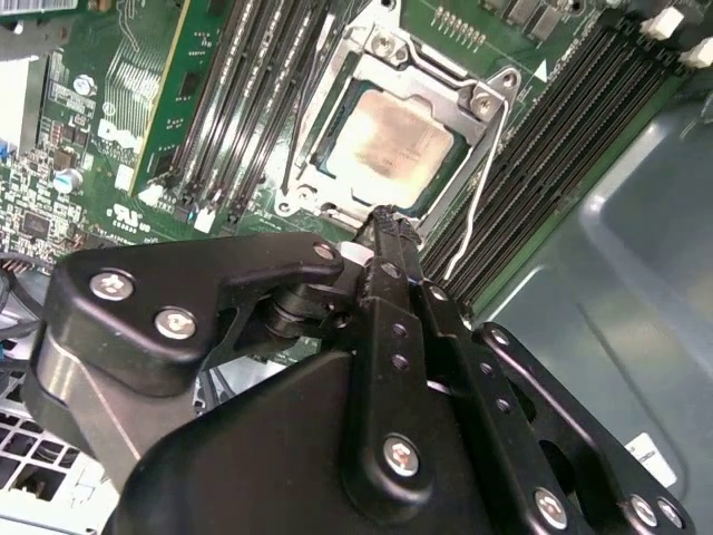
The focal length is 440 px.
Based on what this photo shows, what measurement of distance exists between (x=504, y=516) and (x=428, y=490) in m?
0.014

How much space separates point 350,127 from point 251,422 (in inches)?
5.50

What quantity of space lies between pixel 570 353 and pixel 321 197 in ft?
0.400

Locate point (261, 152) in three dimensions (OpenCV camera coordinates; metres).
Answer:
(-0.040, -0.049, 0.190)

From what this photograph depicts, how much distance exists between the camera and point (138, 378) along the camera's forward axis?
0.065m

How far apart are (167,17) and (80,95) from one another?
0.164 feet

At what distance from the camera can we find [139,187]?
169mm

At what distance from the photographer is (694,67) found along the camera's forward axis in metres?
0.162

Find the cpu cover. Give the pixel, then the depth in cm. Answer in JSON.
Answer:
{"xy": [446, 81], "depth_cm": 17.0}

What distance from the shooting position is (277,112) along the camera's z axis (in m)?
0.180

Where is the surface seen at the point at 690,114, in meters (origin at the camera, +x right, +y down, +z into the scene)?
(0.133, -0.060, 0.172)

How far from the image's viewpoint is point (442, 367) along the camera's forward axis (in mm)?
98

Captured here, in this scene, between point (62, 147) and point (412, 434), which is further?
point (62, 147)

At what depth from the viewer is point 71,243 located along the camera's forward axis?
0.215 metres

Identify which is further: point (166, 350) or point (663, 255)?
point (663, 255)

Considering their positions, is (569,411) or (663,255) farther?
(663,255)

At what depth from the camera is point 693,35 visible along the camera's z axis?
153mm

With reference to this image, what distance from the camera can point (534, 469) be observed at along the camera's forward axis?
71 mm
